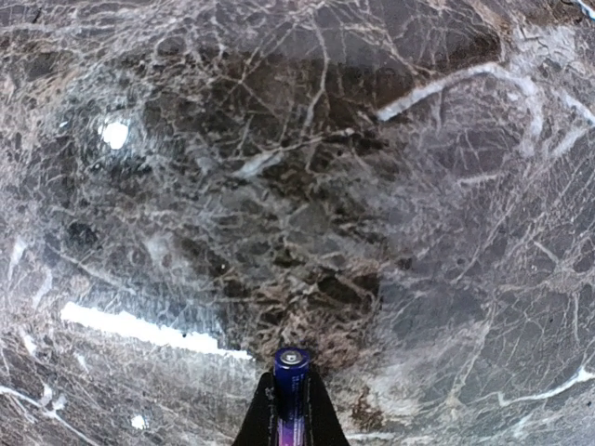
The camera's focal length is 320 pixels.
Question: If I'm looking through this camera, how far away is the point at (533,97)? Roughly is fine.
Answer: Approximately 73 mm.

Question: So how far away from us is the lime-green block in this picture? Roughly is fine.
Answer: This image doesn't seem to have a lime-green block in it.

